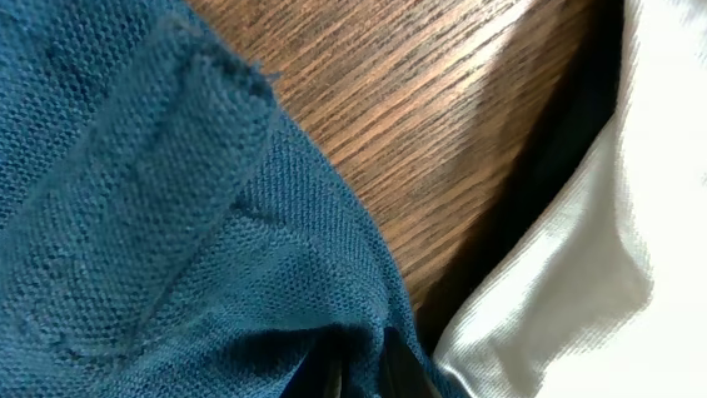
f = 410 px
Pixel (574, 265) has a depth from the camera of 76 millimetres.
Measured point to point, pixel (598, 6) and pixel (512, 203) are 41 millimetres apart.
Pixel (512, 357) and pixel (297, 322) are 46 millimetres apart.
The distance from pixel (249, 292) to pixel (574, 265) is 62 millimetres.
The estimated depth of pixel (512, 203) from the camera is 90 millimetres.
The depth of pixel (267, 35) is 63 millimetres.
